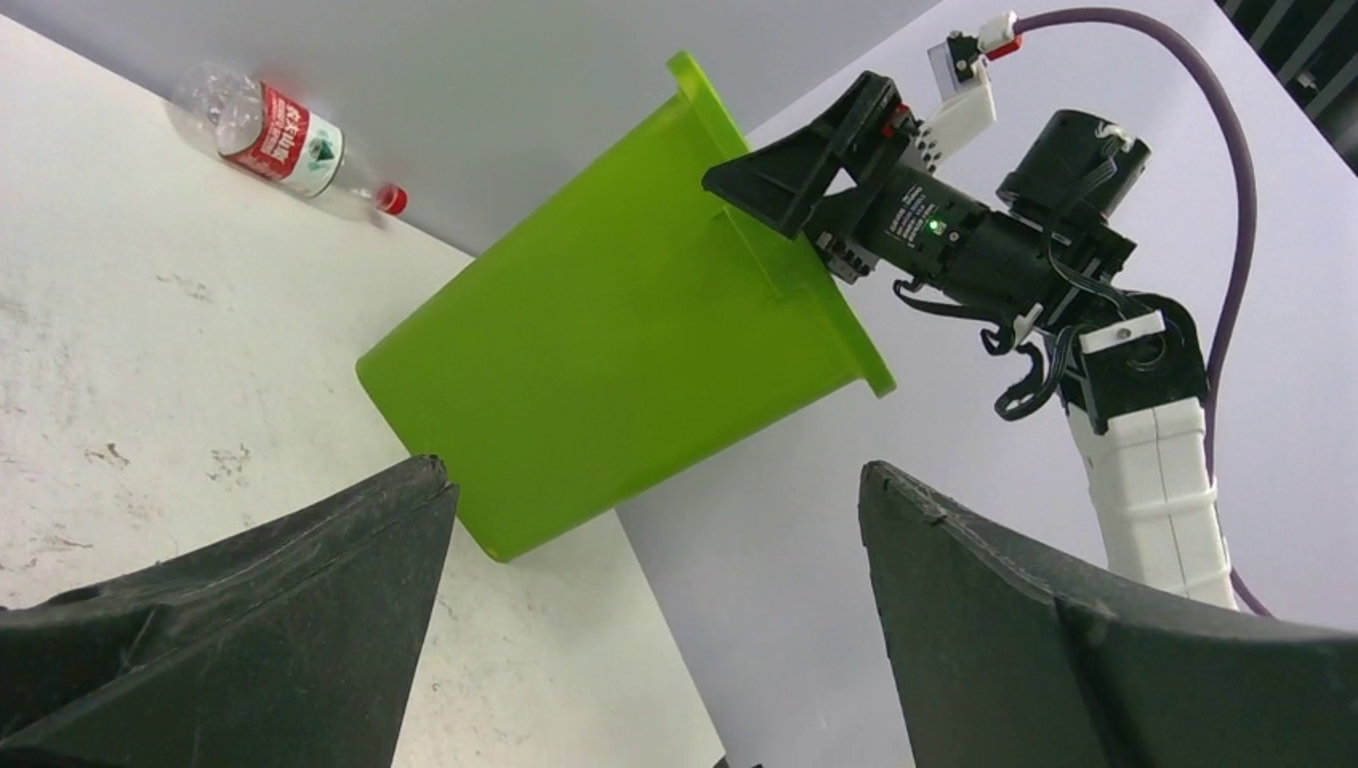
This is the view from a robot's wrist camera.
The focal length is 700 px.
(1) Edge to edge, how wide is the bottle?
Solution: 71 mm wide.
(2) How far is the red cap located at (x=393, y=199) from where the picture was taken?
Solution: That's 747 mm.
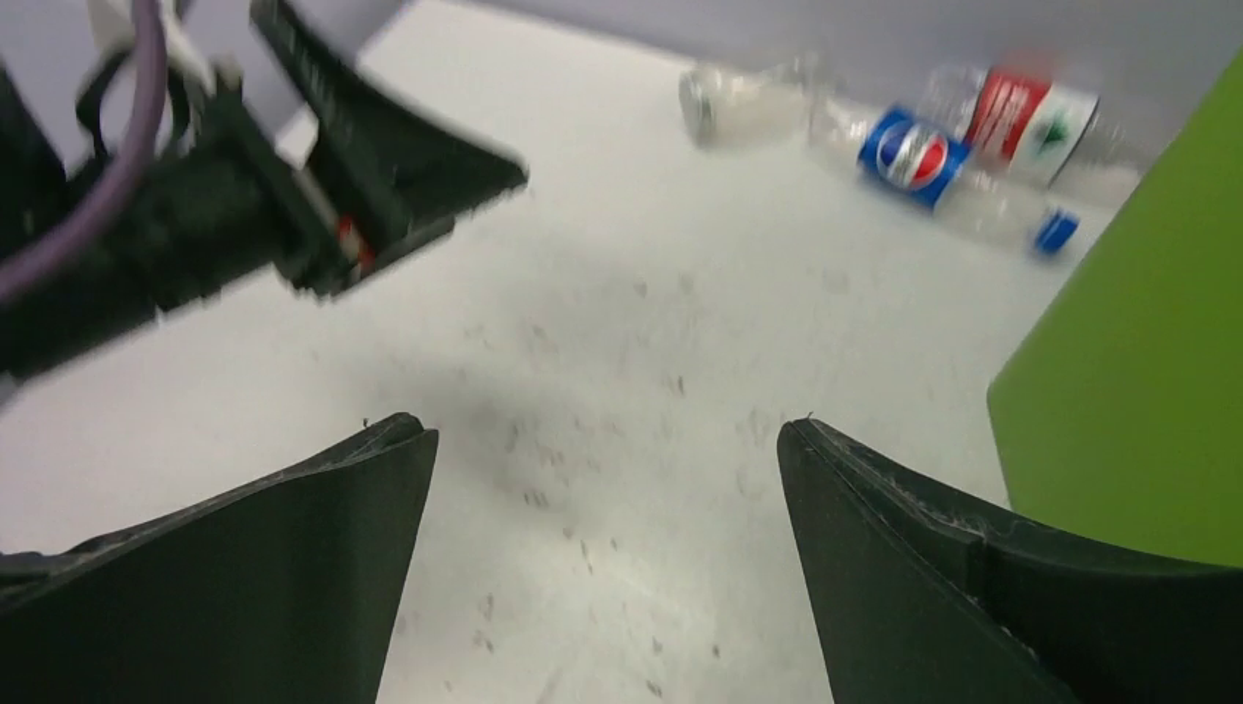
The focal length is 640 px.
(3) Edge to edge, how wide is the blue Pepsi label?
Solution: 76 mm wide.
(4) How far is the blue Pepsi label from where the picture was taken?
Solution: That's 515 mm.
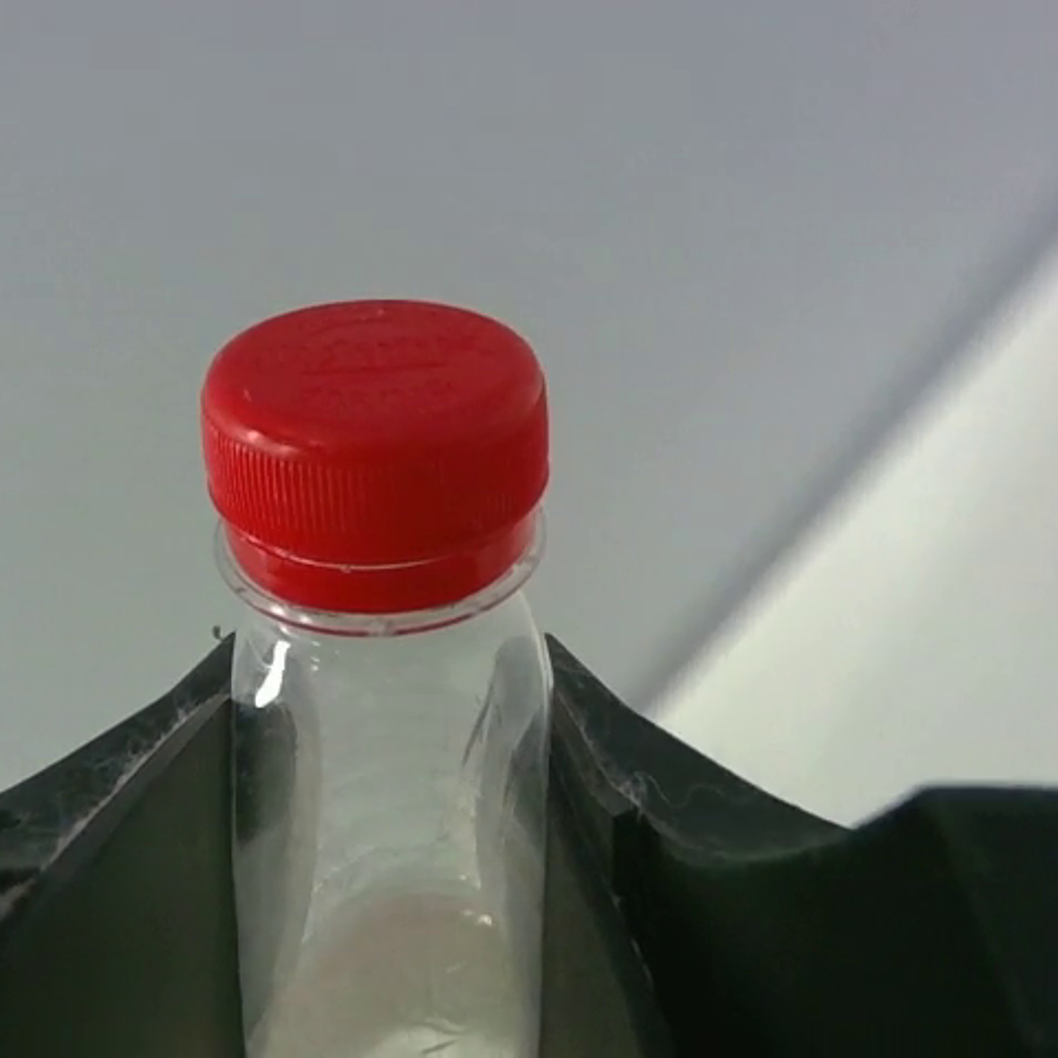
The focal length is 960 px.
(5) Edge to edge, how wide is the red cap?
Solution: 32 mm wide.
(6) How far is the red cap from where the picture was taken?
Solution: That's 89 mm.
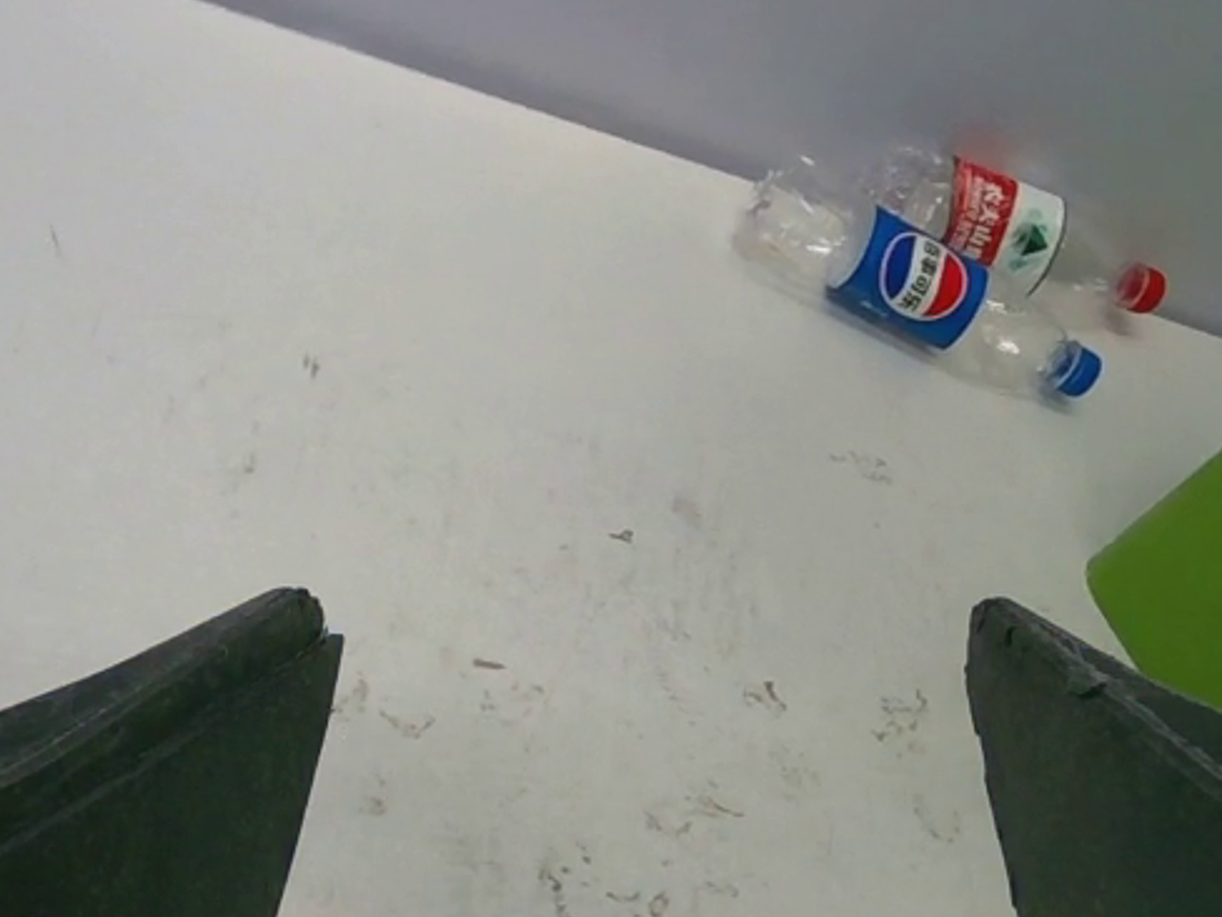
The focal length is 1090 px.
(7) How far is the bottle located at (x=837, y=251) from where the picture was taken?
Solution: That's 629 mm.
